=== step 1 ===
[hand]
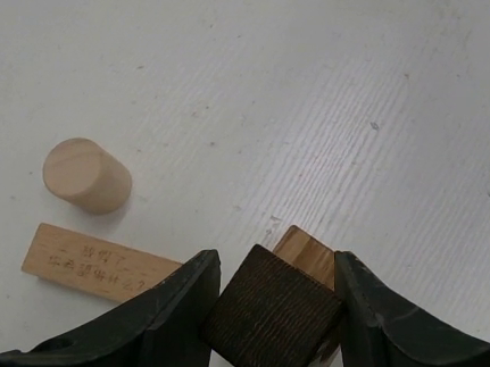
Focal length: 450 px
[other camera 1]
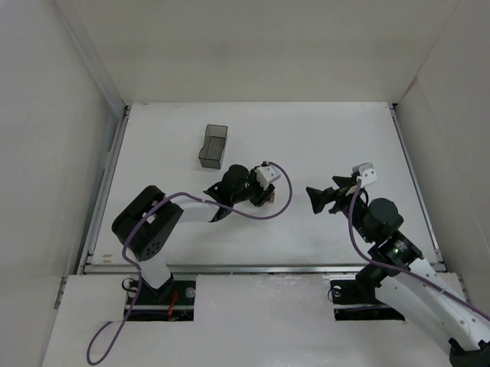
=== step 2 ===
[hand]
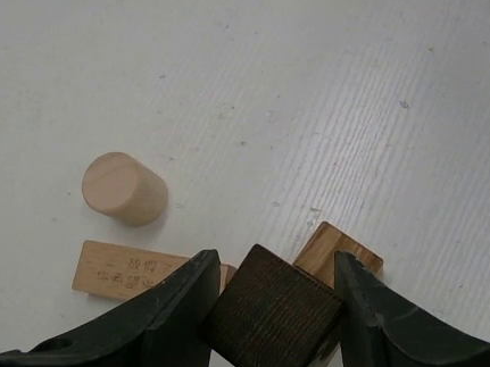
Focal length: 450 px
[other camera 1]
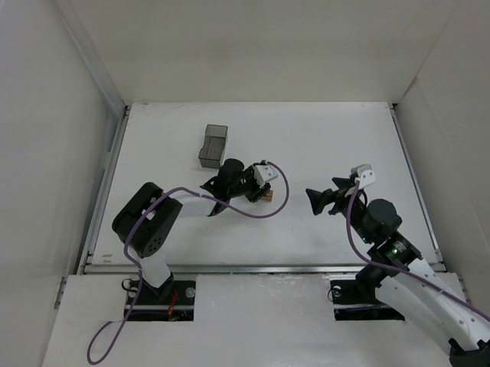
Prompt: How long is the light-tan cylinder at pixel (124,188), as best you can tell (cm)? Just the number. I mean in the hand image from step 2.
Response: 4.0

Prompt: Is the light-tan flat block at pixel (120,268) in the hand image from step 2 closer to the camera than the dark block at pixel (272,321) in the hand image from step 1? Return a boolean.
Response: false

